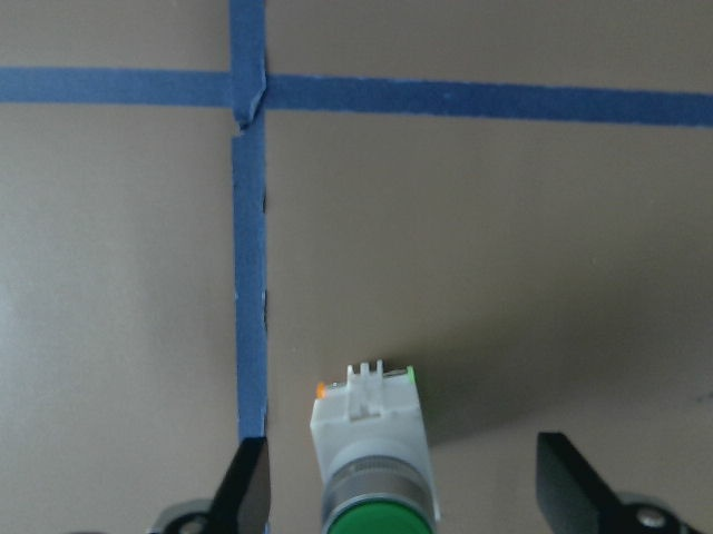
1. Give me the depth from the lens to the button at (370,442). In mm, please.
136 mm
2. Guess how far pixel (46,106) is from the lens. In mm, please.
155 mm
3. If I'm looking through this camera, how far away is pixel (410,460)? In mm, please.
135 mm
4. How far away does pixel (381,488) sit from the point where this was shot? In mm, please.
118 mm
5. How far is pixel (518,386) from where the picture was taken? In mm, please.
176 mm
